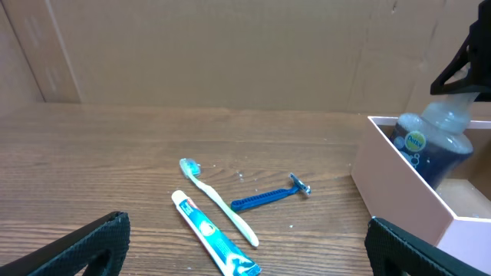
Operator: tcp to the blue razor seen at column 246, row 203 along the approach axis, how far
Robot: 18.3cm
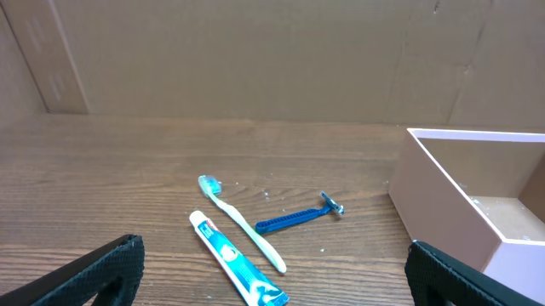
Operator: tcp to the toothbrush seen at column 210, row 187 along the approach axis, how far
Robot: 25.2cm
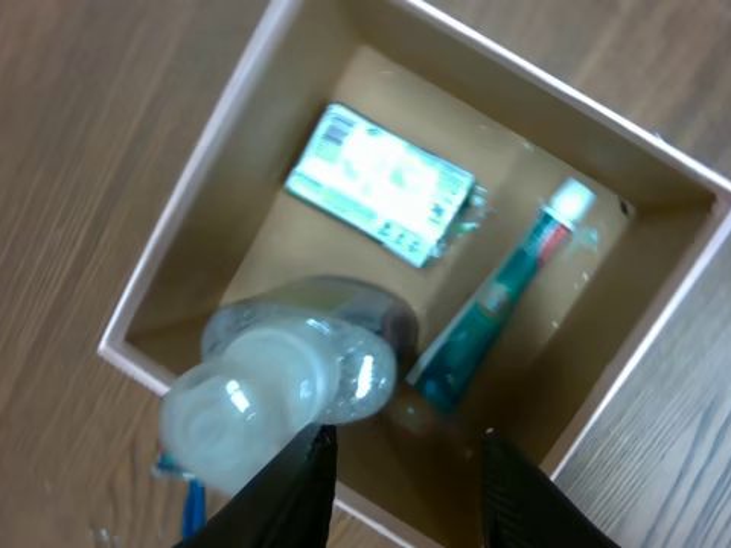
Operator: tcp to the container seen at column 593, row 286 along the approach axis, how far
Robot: 17.2cm
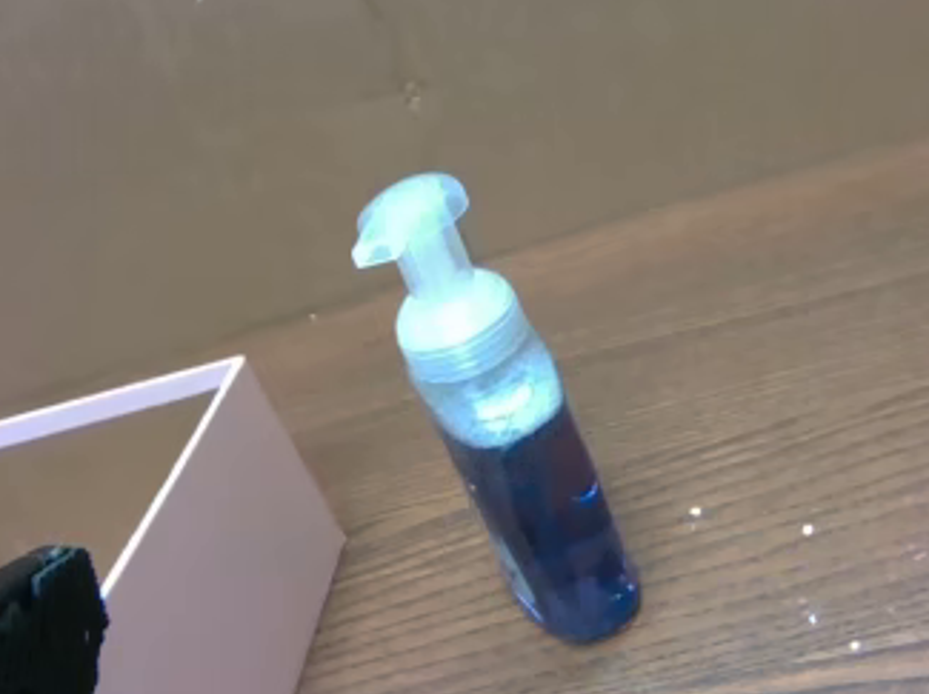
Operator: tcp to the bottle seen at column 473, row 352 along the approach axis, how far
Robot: 17.6cm
